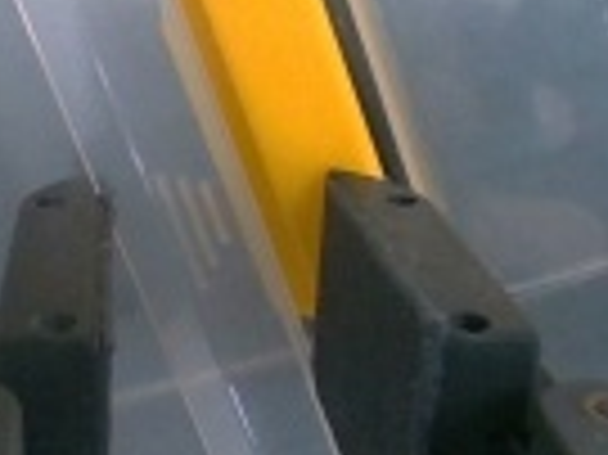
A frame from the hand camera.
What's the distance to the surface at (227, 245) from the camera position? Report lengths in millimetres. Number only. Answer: 92
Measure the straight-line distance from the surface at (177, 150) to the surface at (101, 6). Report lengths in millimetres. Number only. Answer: 15
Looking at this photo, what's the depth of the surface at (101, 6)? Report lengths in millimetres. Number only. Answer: 87
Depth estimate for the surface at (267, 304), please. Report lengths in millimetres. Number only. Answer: 93
